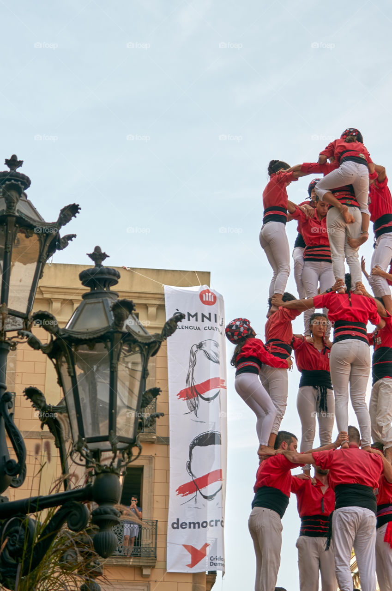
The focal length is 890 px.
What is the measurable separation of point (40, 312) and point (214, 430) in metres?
16.2

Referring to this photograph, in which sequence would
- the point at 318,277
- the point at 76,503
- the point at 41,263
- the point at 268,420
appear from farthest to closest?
1. the point at 318,277
2. the point at 268,420
3. the point at 41,263
4. the point at 76,503

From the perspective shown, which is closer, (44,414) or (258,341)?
(44,414)

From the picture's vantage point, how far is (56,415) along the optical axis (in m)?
7.13

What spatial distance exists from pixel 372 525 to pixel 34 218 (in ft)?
21.1

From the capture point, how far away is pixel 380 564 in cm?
1216

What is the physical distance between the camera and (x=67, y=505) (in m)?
6.11

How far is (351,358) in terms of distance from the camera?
1312 centimetres

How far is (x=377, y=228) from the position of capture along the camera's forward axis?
52.0 feet

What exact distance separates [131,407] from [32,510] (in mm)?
988

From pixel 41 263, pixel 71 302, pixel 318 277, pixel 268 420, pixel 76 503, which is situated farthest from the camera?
pixel 71 302

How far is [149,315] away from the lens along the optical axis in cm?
2417

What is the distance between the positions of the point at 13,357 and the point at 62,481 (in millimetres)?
17047

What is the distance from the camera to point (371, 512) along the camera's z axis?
11.4m

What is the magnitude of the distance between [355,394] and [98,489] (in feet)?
25.2

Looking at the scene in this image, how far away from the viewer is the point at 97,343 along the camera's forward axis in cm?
627

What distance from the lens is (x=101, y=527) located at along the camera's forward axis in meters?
5.95

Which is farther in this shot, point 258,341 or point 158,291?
point 158,291

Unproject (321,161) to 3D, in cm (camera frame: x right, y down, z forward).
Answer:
(212, -227, 1514)

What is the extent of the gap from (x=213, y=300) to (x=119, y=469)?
1777cm

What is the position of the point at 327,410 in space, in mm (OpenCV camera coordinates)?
(2130, 1857, 14445)

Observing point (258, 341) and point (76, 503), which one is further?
point (258, 341)

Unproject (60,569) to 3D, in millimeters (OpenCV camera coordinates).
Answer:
(-948, 1917, 6230)
